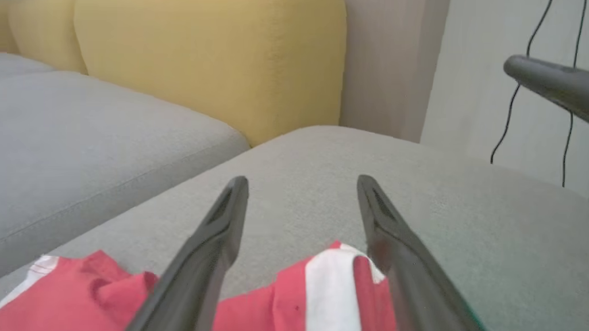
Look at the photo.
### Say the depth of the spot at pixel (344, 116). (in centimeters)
85.2

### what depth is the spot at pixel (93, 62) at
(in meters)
1.145

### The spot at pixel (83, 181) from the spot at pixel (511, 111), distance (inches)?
41.6

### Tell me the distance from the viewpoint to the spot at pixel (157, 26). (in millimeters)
754

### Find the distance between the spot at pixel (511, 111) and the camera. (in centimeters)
80.7

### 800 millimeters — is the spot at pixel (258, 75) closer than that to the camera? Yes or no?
yes

